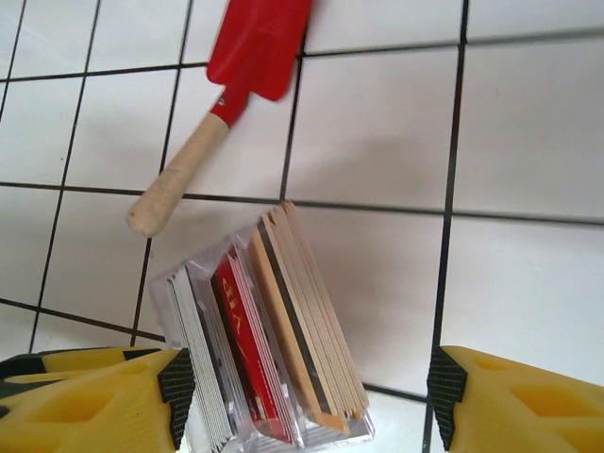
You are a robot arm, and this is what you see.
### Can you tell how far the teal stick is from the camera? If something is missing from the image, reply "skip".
skip

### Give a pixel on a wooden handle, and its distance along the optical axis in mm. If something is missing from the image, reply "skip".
column 179, row 177, 231 mm

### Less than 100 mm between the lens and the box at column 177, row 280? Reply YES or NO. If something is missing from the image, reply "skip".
NO

